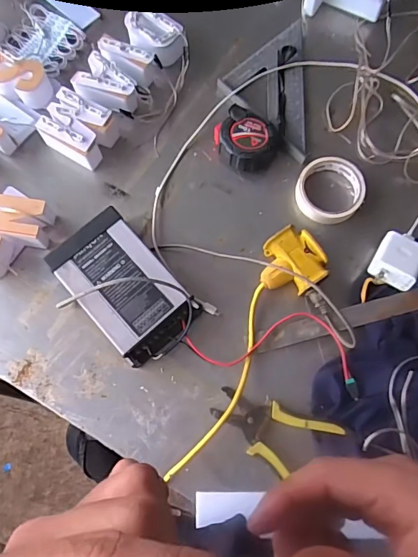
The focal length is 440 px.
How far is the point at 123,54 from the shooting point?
0.641 meters

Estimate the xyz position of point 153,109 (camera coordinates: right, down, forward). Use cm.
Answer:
(-8.3, -25.1, 66.2)

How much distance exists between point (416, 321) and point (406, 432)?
5.26 inches

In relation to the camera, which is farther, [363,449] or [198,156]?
[198,156]

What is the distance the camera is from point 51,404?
0.556 meters

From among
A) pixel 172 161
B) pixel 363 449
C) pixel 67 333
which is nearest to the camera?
pixel 363 449

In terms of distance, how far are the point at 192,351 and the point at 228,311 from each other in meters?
0.070

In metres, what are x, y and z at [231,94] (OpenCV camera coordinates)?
(0.034, -0.275, 0.662)

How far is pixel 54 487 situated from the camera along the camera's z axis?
1245mm

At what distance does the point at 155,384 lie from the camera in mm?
559

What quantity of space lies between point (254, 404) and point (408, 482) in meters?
0.352

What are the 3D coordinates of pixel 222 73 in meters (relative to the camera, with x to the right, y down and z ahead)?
(0.020, -0.315, 0.682)

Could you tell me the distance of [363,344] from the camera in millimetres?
546

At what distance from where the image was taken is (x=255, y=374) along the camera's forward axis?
55.6cm

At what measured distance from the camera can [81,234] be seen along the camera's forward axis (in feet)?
1.845

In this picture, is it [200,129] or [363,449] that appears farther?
[200,129]

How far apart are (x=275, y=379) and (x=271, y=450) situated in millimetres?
84

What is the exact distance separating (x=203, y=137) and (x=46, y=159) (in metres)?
0.231

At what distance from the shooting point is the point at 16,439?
1.280m

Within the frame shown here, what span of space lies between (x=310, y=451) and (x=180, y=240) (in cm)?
31.5

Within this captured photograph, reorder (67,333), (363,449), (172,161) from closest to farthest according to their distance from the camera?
(363,449) → (67,333) → (172,161)

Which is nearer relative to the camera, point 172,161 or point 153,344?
point 153,344

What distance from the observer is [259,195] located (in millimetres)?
630
